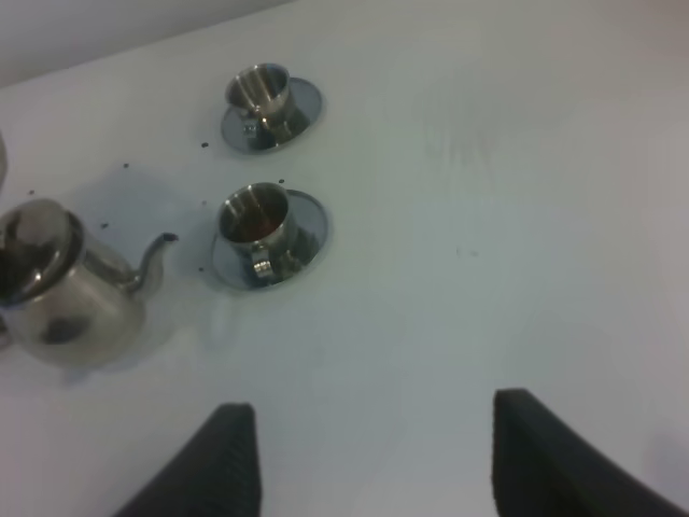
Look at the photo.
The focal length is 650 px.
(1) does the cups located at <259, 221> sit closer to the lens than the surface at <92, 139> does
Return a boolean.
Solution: True
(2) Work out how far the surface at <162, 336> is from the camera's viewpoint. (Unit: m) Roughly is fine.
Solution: 0.48 m
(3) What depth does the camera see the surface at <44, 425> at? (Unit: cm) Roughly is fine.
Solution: 45 cm
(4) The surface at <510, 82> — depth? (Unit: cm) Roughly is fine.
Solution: 55 cm
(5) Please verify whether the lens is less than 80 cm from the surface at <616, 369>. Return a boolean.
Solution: True
